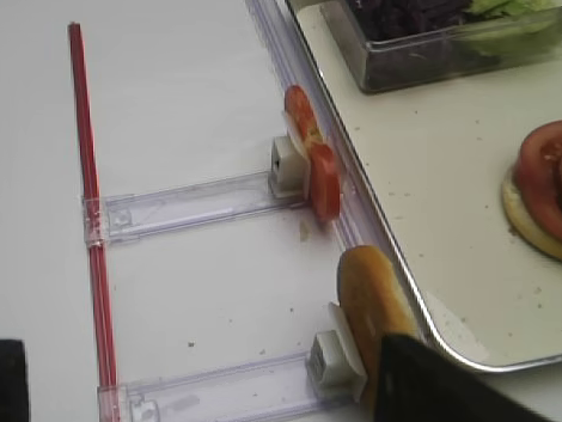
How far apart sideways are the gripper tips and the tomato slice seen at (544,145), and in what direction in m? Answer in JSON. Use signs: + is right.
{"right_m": 0.222}
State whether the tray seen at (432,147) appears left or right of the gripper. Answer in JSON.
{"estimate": "right"}
